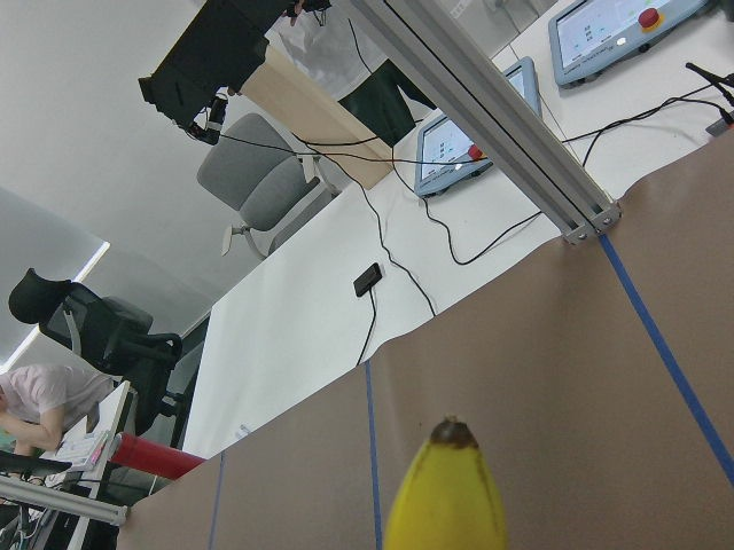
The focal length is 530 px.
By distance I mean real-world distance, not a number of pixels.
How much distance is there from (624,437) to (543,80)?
76.1 centimetres

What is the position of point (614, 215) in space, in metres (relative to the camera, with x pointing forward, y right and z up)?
(0.621, 0.290, 0.067)

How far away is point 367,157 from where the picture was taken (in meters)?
1.281

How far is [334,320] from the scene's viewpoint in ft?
3.860

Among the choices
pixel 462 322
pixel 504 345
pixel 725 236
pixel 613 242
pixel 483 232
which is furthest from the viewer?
pixel 483 232

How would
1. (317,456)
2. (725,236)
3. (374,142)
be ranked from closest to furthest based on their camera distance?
1. (725,236)
2. (317,456)
3. (374,142)

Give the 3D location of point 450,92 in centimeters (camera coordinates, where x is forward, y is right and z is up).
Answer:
(50.0, 7.8, 17.1)

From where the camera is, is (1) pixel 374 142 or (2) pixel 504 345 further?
(1) pixel 374 142

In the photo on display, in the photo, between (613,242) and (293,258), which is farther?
(293,258)

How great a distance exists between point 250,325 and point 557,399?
3.412 feet

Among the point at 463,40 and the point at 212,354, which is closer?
the point at 463,40

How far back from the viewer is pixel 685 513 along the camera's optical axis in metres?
0.439

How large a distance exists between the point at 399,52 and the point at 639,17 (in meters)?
0.604

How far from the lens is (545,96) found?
3.309 ft

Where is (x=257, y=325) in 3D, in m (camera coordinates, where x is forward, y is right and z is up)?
(1.438, -0.298, -0.144)

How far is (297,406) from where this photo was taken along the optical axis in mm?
928

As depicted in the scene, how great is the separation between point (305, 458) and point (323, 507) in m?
0.099

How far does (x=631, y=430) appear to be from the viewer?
50.3cm

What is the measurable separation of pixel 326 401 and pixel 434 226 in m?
0.418

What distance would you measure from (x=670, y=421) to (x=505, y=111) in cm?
32.8

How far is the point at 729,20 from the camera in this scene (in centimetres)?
77.3

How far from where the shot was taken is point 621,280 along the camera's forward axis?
58.6cm

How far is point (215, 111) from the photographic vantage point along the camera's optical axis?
132.1 centimetres
